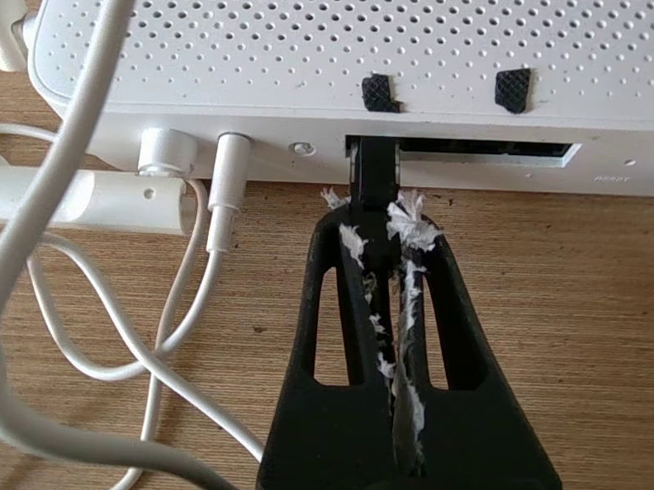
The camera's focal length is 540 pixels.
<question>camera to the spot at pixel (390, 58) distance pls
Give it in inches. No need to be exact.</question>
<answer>approximately 5 in</answer>
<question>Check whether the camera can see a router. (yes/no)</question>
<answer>yes</answer>
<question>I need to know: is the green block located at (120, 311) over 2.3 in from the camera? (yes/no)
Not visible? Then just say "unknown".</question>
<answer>unknown</answer>
